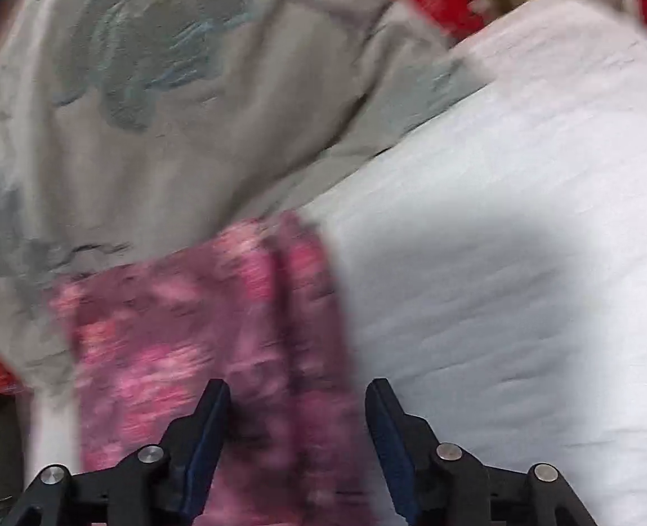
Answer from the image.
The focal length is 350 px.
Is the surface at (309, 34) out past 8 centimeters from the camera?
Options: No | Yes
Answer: Yes
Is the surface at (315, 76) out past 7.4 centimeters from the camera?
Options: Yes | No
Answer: Yes
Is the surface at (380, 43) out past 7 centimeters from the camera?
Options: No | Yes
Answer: Yes
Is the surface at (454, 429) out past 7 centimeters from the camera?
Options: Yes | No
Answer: Yes
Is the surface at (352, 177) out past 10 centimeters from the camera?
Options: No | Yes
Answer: Yes
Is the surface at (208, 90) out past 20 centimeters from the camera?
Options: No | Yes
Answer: No
